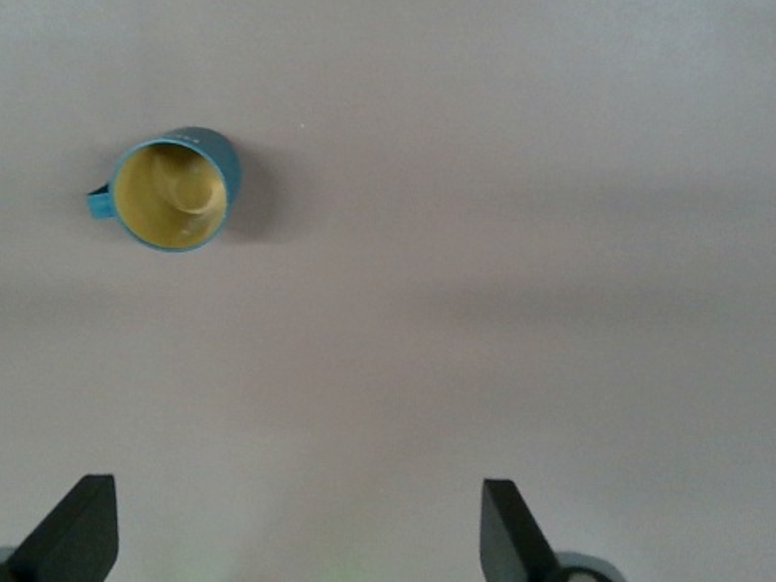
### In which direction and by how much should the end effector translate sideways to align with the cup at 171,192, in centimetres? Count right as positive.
-13.4

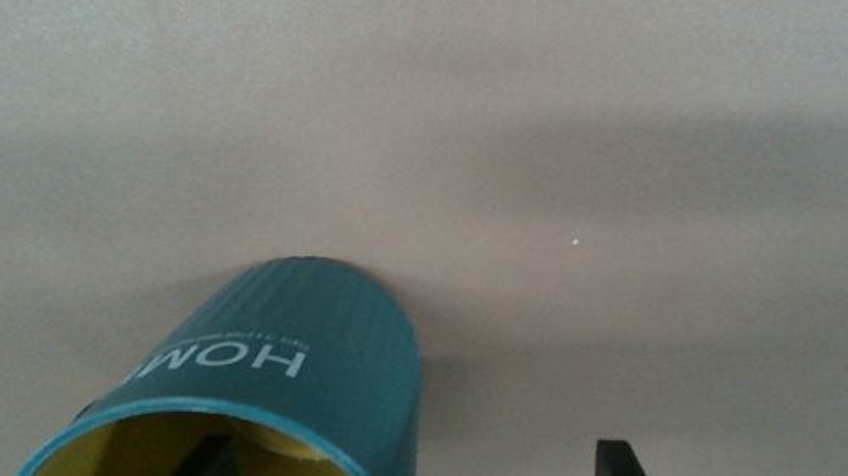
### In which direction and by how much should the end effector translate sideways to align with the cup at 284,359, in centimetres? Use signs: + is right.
-2.9

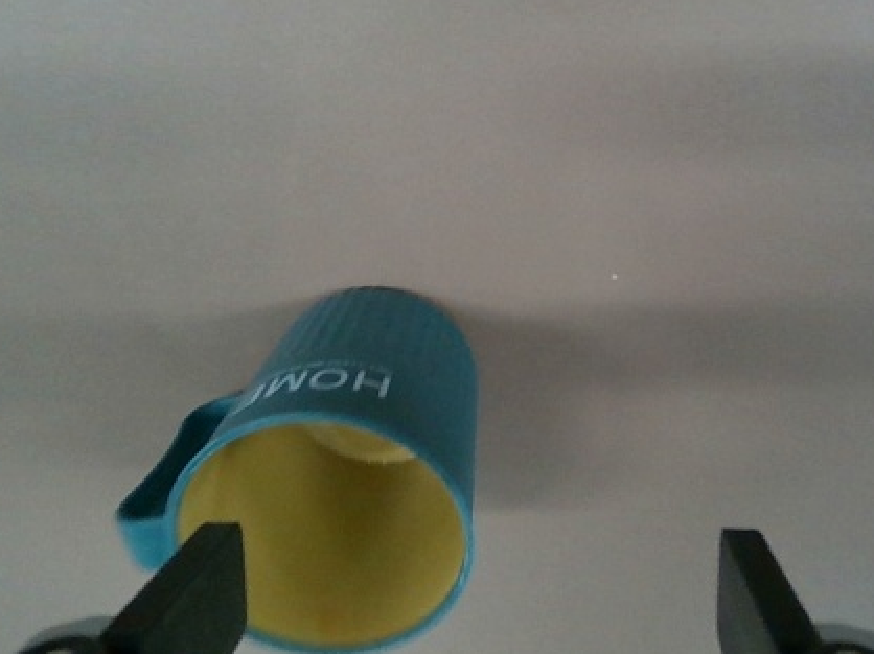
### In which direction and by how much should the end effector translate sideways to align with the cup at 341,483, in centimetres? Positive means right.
-6.3

